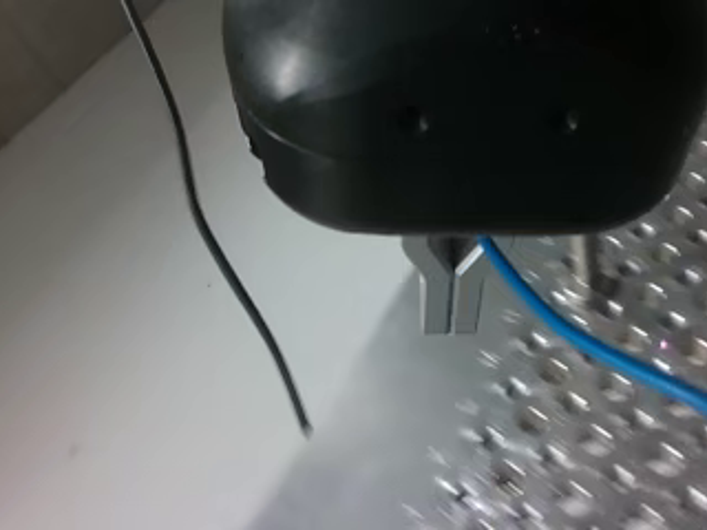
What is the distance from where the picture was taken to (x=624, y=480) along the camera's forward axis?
186 mm

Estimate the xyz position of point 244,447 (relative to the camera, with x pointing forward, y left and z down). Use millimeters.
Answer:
(1023, 165, 276)

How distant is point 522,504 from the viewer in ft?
0.628

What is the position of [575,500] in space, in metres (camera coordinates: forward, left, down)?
(0.187, -0.063, 0.067)

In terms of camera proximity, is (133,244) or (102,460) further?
(133,244)

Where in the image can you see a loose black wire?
[222, 255]

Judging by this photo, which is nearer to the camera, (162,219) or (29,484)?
(29,484)

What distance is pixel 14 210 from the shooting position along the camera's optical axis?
1841mm

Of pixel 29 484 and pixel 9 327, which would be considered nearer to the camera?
pixel 29 484

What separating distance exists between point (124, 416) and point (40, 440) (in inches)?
6.34

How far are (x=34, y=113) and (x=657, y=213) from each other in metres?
2.405

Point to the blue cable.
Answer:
(674, 387)

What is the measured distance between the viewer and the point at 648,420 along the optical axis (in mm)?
196

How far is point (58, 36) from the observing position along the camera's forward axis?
2329 mm

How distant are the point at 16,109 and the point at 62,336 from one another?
1.192m

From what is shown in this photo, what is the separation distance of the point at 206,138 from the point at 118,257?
1.356 feet

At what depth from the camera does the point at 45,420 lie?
1223mm

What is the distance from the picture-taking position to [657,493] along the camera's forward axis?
180 mm

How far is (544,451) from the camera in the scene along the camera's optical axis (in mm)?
200
